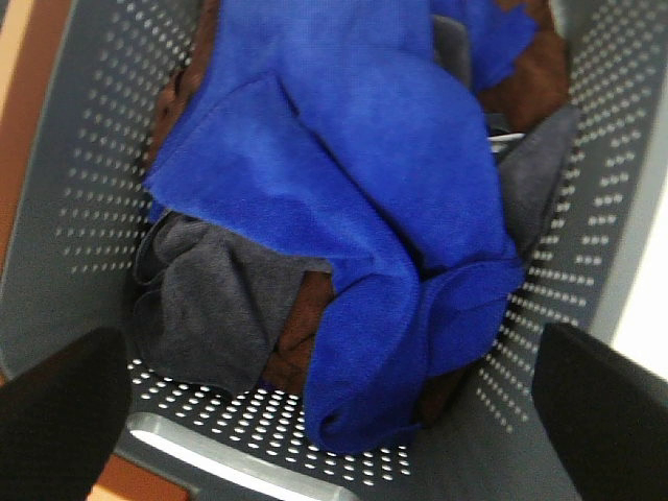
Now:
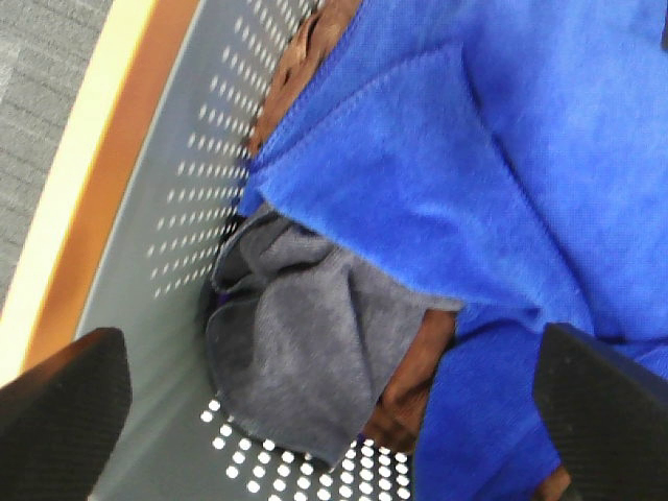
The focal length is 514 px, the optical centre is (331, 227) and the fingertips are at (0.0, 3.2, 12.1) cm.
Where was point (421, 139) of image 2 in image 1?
[257, 139]
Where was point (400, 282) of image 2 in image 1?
[267, 248]
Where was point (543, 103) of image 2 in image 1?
[330, 102]
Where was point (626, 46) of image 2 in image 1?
[385, 57]
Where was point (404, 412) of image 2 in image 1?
[296, 356]
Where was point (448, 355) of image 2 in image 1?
[327, 308]
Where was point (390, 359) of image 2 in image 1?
[279, 315]
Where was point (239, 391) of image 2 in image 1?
[155, 347]
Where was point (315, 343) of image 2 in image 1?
[211, 304]
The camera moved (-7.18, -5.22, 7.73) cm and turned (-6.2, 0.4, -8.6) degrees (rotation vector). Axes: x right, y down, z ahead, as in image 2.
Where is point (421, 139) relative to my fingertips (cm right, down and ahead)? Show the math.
Same point in image 1: (257, 139)
Lens distortion: small
With the camera's turn undone = (257, 139) rotated by (6.2, -0.4, 8.6) degrees = (270, 70)
Disparity in x = 270 - 421 = -151 px
Pixels from centre = 270 - 331 = -61 px
Depth = (focal length * move right - pixels from centre * move ahead) / disparity = (514 * (-7.18) - (-61) * 7.73) / (-151) = (-3690.52 - (-471.53)) / (-151) = -3218.99 / (-151) = 21.3 cm
Right of the camera = (x - centre x) * depth / focal length = (421 - 331) * 21.3 / 514 = 3.7 cm
Down from the camera = (y - centre y) * depth / focal length = (139 - 227) * 21.3 / 514 = -3.6 cm
Offset = (right, down, depth) - fingertips = (3.7, -3.6, 21.3) - (0.0, 3.2, 12.1) = (3.7, -6.8, 9.2) cm
Between the fingers? no
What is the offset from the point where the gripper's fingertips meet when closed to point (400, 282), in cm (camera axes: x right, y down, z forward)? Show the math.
Same point in image 1: (267, 248)
Lens distortion: small
With the camera's turn undone = (267, 248) rotated by (6.2, -0.4, 8.6) degrees = (265, 182)
Disparity in x = 265 - 400 = -135 px
Pixels from centre = 265 - 331 = -66 px
Depth = (focal length * move right - pixels from centre * move ahead) / disparity = (514 * (-7.18) - (-66) * 7.73) / (-135) = (-3690.52 - (-510.18)) / (-135) = -3180.34 / (-135) = 23.6 cm
Right of the camera = (x - centre x) * depth / focal length = (400 - 331) * 23.6 / 514 = 3.2 cm
Down from the camera = (y - centre y) * depth / focal length = (282 - 227) * 23.6 / 514 = 2.5 cm
Offset = (right, down, depth) - fingertips = (3.2, 2.5, 23.6) - (0.0, 3.2, 12.1) = (3.2, -0.7, 11.5) cm
Between the fingers? no
